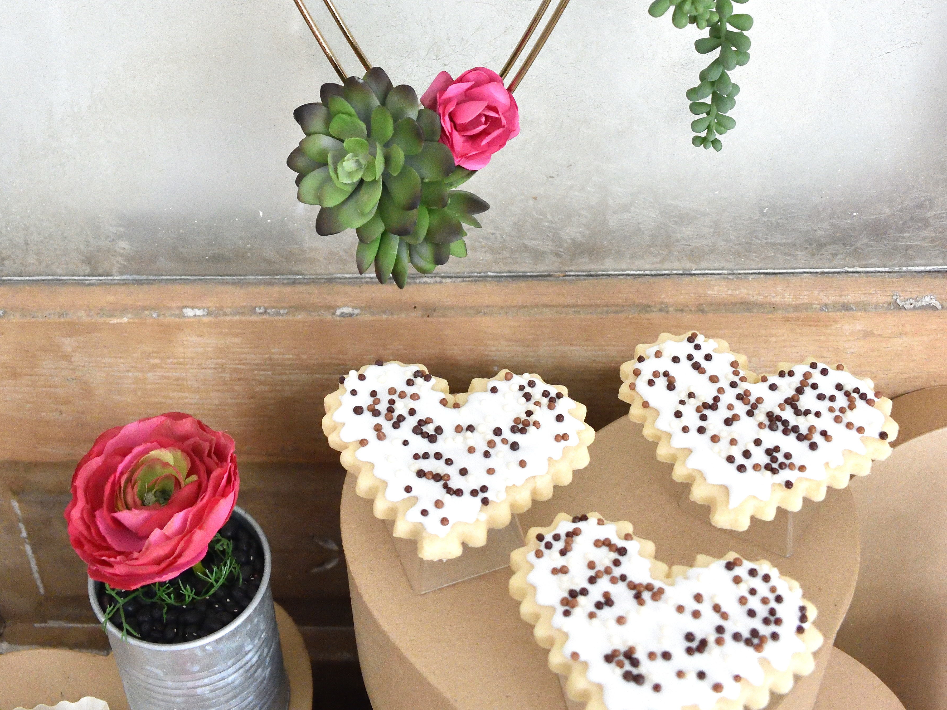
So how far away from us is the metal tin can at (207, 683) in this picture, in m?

Roughly 0.477 m from the viewpoint.

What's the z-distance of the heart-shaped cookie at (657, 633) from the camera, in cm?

I'd say 39.4 cm.

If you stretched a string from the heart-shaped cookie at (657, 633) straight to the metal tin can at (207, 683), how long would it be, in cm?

Roughly 17.6 cm in a straight line.

